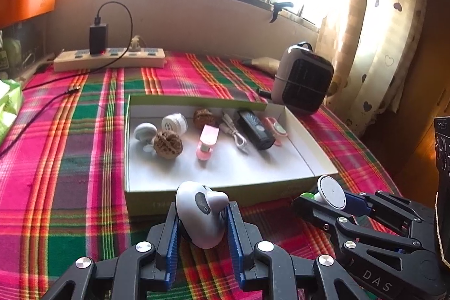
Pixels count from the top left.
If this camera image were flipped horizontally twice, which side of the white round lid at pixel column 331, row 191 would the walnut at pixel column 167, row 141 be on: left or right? Left
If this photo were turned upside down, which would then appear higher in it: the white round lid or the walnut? The white round lid
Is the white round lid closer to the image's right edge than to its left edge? Yes
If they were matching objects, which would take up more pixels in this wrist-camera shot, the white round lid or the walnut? The white round lid
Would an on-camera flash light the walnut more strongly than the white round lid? No
